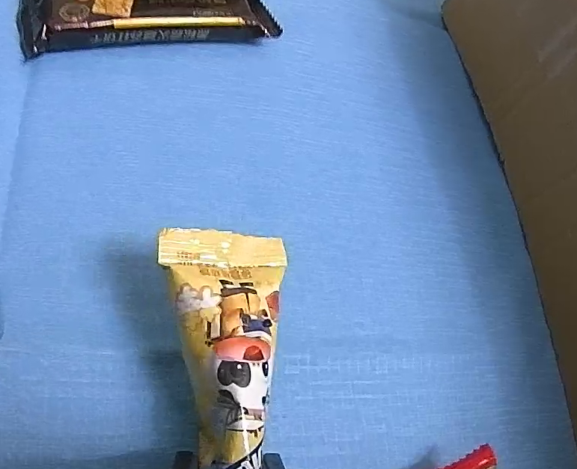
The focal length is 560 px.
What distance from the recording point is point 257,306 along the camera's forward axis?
0.148m

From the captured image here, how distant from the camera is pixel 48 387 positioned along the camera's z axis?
6.27 inches

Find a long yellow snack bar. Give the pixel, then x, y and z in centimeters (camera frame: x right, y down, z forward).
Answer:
(236,357), at (-1.3, 3.0, 13.5)

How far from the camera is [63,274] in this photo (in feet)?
0.590

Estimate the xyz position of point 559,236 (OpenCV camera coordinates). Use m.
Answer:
(0.130, -0.003, 0.245)

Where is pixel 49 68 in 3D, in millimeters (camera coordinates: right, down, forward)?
(-102, -77, 222)

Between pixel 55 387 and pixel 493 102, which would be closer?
pixel 55 387

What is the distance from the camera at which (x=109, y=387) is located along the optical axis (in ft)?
0.545

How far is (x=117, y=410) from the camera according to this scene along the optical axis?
0.163 meters

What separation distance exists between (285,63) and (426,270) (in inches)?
4.74

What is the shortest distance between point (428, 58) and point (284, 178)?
0.145m

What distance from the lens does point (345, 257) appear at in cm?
22.2

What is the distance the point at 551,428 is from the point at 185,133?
206 mm

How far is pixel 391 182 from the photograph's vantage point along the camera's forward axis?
253mm

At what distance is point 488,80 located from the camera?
0.296 m

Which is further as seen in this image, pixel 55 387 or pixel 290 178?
pixel 290 178

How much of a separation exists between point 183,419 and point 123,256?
0.061 metres

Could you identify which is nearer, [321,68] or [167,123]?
[167,123]

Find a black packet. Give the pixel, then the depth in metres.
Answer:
(146, 16), 0.231 metres
